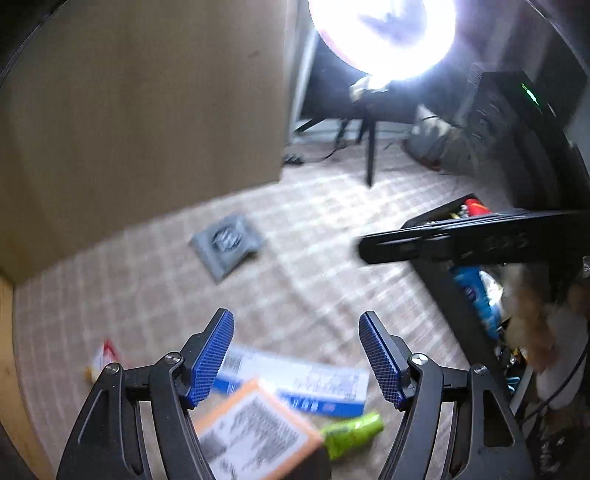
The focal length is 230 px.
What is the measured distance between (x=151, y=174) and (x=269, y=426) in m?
0.338

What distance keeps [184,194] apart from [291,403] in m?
0.316

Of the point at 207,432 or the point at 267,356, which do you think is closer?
the point at 207,432

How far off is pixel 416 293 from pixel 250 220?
27.2cm

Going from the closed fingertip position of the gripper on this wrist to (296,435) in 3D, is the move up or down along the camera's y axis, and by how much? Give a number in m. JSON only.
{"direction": "down", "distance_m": 0.142}

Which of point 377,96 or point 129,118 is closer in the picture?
point 129,118

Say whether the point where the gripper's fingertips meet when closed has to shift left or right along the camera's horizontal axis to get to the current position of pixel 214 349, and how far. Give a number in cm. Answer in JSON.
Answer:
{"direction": "left", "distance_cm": 3.5}

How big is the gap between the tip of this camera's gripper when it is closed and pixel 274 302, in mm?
141

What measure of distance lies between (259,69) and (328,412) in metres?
0.436

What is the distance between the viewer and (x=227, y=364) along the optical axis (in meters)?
0.216

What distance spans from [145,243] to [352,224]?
1.049 feet

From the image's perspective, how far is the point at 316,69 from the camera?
0.352m

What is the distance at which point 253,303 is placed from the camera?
261 millimetres

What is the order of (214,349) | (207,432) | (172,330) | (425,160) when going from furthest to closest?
(425,160) > (172,330) > (207,432) > (214,349)

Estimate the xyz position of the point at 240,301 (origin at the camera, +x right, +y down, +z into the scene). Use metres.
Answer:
(-0.062, 0.063, 0.260)

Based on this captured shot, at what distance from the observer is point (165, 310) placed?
0.772 ft

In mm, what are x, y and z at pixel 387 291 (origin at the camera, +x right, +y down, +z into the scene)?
(131, 60, 296)

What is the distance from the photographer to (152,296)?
9.48 inches

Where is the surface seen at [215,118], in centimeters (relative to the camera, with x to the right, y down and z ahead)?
(-10.7, -17.9, 26.3)

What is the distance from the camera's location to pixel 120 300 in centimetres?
22.7

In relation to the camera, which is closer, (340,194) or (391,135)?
(340,194)

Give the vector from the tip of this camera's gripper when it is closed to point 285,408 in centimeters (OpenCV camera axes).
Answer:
(-0.7, 11.7, 4.7)

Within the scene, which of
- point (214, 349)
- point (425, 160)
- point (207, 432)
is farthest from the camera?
point (425, 160)

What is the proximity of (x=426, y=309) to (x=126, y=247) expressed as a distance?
1.490 feet

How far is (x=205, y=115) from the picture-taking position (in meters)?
0.252

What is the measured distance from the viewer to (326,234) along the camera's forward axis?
0.336 m

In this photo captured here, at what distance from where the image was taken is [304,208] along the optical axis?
36.0 centimetres
